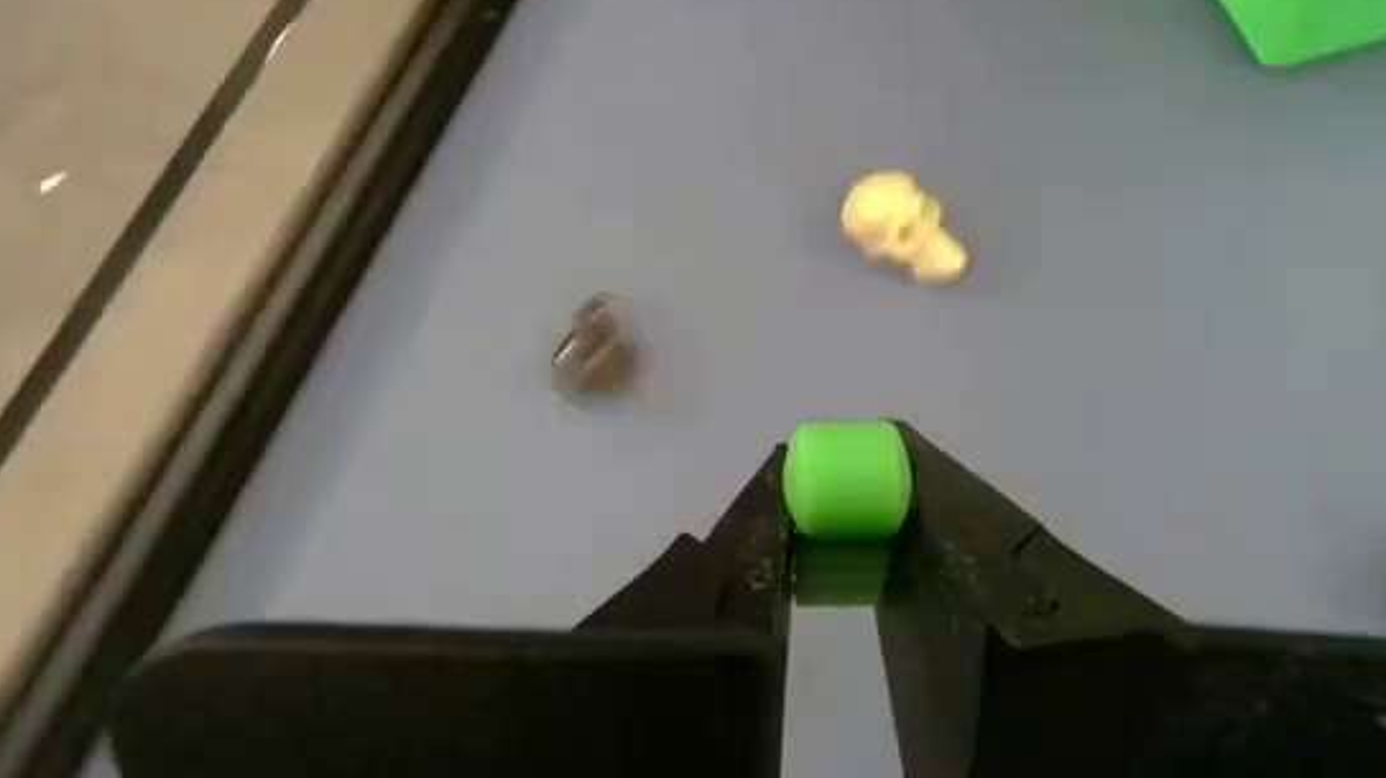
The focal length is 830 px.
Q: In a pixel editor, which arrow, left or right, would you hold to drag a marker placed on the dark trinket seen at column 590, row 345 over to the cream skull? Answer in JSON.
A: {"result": "right"}
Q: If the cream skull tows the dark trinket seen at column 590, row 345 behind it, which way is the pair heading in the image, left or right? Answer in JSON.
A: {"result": "right"}
